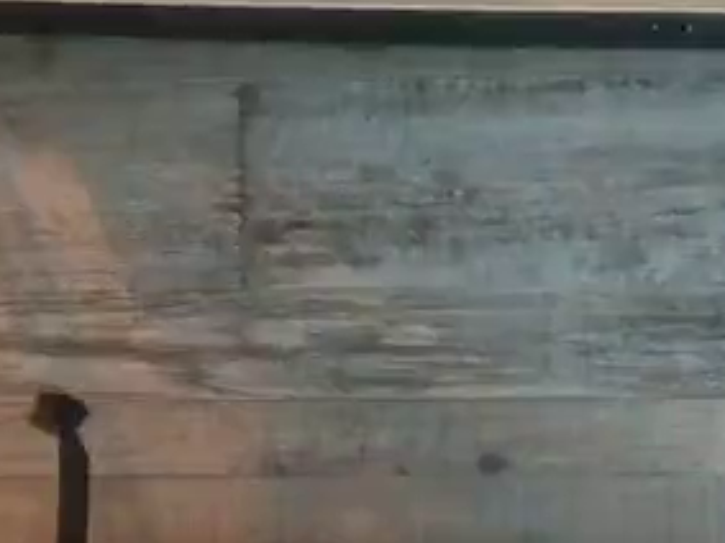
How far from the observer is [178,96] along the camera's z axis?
3.235 ft

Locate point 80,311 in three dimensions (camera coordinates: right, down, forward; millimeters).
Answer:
(-177, 25, 965)

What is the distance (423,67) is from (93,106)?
0.210 m

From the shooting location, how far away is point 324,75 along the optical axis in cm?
98.7

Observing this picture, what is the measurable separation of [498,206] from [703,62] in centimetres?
15.6

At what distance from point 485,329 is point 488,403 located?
46 mm

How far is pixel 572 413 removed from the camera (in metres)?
0.951

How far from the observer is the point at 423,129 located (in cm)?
98.1

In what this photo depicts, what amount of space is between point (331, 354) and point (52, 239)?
0.191 m

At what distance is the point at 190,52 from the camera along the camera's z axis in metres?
0.991

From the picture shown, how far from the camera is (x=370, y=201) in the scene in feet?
3.194

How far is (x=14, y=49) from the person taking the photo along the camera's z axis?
99.2 cm

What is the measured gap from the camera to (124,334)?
0.963 meters

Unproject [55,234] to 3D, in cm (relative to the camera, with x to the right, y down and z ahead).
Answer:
(-19.4, -2.3, 97.3)

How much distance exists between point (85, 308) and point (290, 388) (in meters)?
0.138

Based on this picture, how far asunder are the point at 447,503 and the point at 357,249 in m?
0.168

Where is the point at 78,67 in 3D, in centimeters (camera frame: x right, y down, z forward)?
(-18.0, -12.9, 99.0)

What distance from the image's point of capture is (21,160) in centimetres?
98.1
